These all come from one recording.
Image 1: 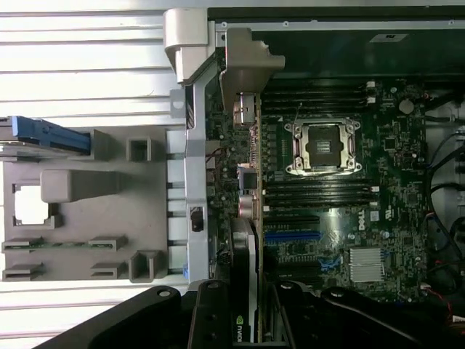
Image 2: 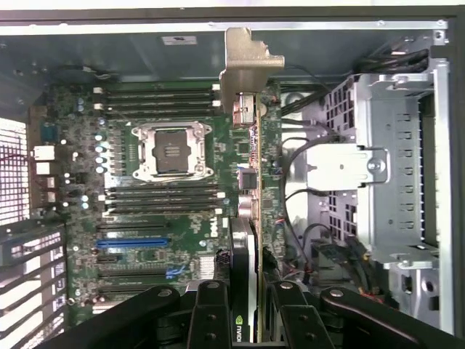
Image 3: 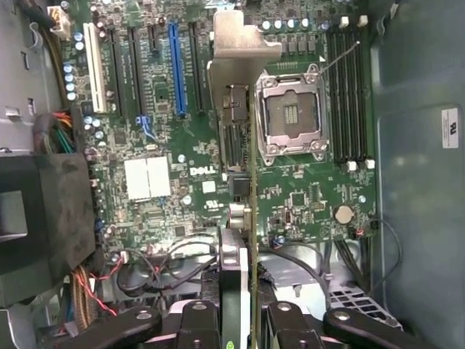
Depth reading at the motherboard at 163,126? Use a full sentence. The estimated depth of the motherboard at 163,126 from the camera is 0.343 meters.
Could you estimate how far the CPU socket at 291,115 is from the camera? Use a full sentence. From where the picture was taken, the CPU socket at 291,115 is about 0.353 meters away.
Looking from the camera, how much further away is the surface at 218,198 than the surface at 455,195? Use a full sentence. In this image, the surface at 218,198 is behind the surface at 455,195 by roughly 0.100 meters.
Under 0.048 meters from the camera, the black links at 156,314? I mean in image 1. No
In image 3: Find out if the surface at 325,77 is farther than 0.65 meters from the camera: No
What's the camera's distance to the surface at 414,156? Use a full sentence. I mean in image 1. From where the picture was taken, the surface at 414,156 is about 0.372 meters away.
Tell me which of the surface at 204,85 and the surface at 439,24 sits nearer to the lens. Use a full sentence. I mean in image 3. Of the surface at 204,85 and the surface at 439,24, the lower depth value goes to the surface at 439,24.
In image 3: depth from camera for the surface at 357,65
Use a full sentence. The surface at 357,65 appears at a camera distance of 0.356 meters.
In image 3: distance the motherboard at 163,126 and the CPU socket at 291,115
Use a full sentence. The 3D distance between the motherboard at 163,126 and the CPU socket at 291,115 comes to 0.136 meters.
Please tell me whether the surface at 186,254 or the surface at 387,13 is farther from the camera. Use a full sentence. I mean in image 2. Of the surface at 186,254 and the surface at 387,13, the one farther from the camera is the surface at 186,254.
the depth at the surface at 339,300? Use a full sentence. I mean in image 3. The surface at 339,300 sits 0.363 meters from the camera.
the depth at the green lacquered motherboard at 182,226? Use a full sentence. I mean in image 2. The distance from the camera to the green lacquered motherboard at 182,226 is 0.373 meters.
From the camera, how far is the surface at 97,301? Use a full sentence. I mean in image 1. Along the camera's viewing axis, the surface at 97,301 is 0.396 meters out.
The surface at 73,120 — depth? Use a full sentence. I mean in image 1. The distance from the camera to the surface at 73,120 comes out to 0.394 meters.
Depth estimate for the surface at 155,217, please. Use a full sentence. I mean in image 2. Seen from the camera, the surface at 155,217 lies at a depth of 0.371 meters.
